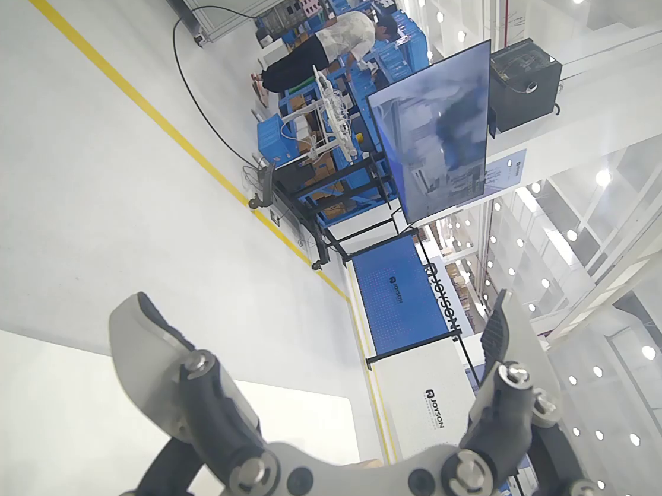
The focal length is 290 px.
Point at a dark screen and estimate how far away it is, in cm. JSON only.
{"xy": [437, 142], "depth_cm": 214.5}
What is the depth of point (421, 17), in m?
4.961
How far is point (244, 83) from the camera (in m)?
2.782
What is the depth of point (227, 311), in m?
1.426
